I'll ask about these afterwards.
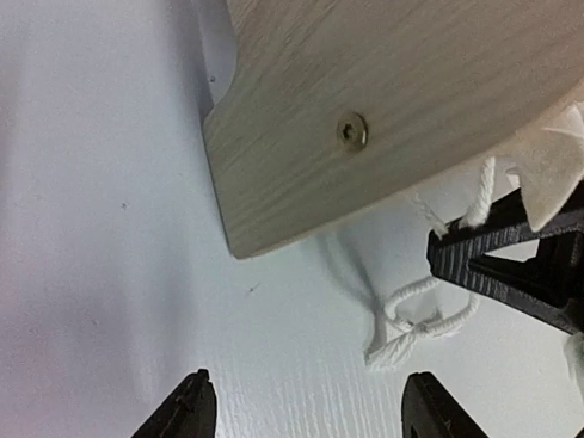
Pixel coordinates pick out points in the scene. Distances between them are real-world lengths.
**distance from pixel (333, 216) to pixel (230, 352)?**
The distance is about 0.095m.

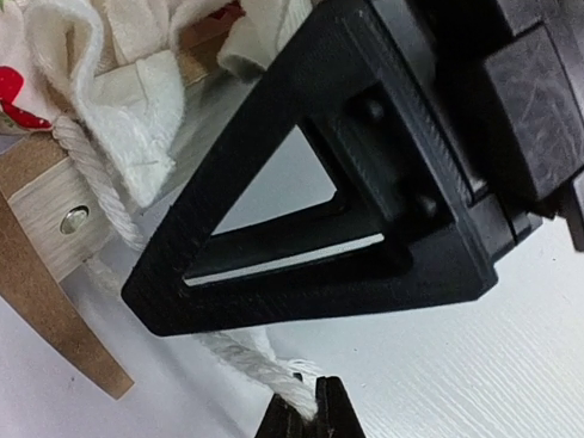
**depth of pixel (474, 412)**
The camera is 0.171m from pixel (474, 412).

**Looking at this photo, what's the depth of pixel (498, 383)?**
Maybe 0.179m.

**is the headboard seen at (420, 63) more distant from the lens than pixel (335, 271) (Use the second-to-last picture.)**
No.

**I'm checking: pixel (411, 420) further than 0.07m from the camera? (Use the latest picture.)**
Yes.

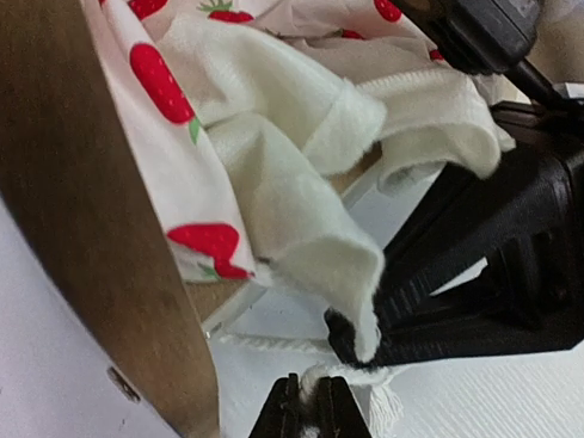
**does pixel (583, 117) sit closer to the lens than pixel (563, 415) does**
Yes.

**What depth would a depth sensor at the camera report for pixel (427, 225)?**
Estimated at 0.110m.

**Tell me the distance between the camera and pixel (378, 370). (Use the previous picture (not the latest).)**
The depth is 0.181m.

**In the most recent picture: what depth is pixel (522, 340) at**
0.106m.

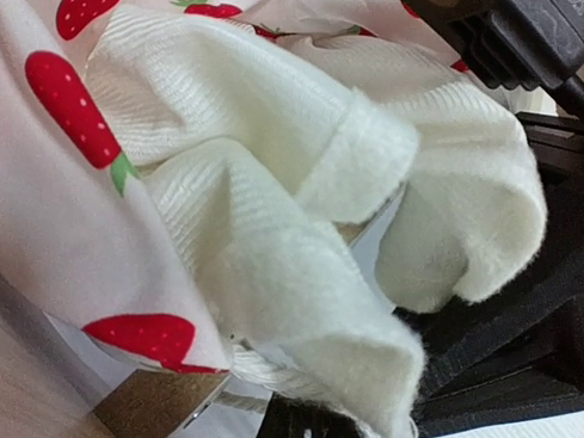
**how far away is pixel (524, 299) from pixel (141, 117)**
Looks like 0.082m.

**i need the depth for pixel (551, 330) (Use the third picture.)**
0.101m from the camera.

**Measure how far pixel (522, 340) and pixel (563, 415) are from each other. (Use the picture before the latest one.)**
I'd say 0.151m.

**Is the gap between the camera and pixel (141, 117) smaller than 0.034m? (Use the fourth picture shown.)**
No.

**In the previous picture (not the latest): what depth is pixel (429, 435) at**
Roughly 0.185m from the viewpoint.

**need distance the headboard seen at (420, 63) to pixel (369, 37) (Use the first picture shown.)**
0.019m or so.

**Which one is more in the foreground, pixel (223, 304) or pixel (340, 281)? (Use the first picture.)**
That would be pixel (223, 304).

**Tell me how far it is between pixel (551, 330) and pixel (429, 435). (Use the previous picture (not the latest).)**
It's about 0.117m.

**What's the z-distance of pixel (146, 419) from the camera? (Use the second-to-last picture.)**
Pixel (146, 419) sits about 0.177m away.

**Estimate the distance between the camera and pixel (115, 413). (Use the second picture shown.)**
Close to 0.157m.

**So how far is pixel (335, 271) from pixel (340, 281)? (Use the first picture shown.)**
Roughly 0.006m in a straight line.

